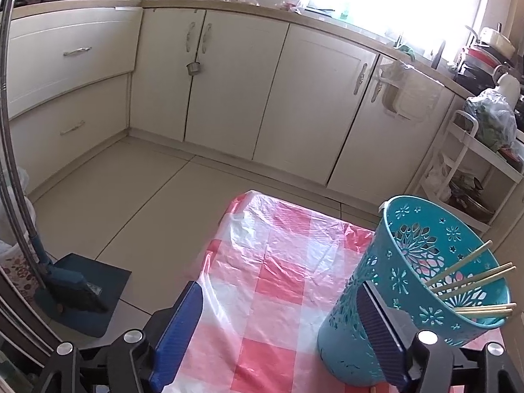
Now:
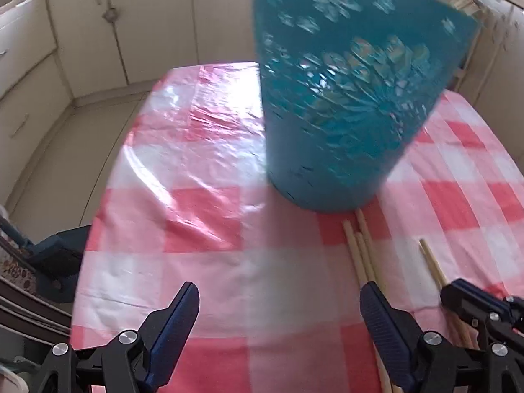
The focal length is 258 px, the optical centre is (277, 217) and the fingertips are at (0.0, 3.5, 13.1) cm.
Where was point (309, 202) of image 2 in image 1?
[343, 378]
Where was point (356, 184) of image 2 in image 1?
[381, 379]
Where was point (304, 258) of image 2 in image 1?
out of view
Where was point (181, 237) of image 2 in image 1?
[245, 381]
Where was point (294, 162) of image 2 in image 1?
[347, 359]
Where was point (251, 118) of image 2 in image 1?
[313, 285]
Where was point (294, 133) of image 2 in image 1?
[351, 339]
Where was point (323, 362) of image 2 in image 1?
out of view
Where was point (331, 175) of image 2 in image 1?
[368, 373]
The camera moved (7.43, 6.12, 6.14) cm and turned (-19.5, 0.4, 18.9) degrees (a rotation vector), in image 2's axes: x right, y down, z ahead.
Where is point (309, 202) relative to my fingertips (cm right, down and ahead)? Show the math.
Same point in image 1: (343, 378)
Lens distortion: too large to triangulate
Estimated depth ~ 18.5 cm
Right of the camera = (x - centre x) * depth / focal length = (309 - 277) * 18.5 / 258 = 2.3 cm
Down from the camera = (y - centre y) * depth / focal length = (202 - 217) * 18.5 / 258 = -1.1 cm
Offset = (right, down, depth) - fingertips = (2.3, -1.1, 18.5) - (0.0, 3.5, 13.1) = (2.3, -4.6, 5.4) cm
Would the fingertips close on that exact spot? no
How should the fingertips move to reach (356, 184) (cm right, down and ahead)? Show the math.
Same point in image 1: (381, 379)
Lens distortion: too large to triangulate
Estimated depth ~ 16.1 cm
Right of the camera ~ 5.1 cm
Down from the camera ~ -2.2 cm
Offset = (right, down, depth) - fingertips = (5.1, -2.2, 16.1) - (0.0, 3.5, 13.1) = (5.1, -5.7, 3.0) cm
Would the fingertips close on that exact spot? no
